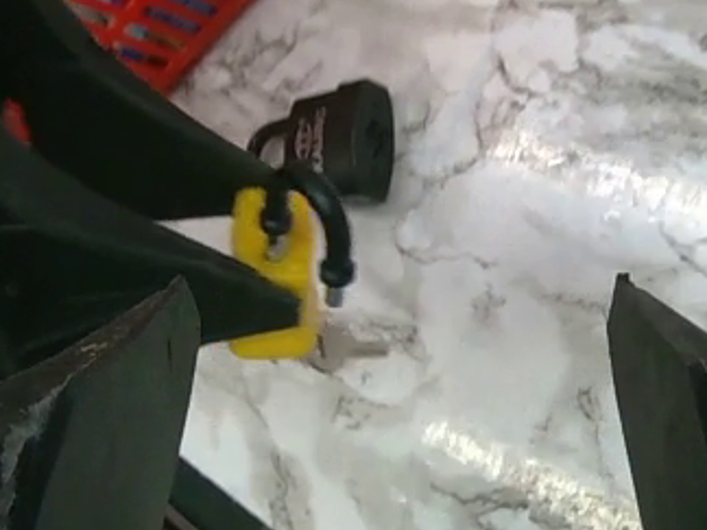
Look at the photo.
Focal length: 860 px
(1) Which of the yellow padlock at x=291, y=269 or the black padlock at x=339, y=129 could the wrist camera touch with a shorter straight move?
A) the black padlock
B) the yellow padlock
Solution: B
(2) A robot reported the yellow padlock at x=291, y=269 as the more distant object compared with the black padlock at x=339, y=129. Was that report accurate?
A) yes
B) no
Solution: B
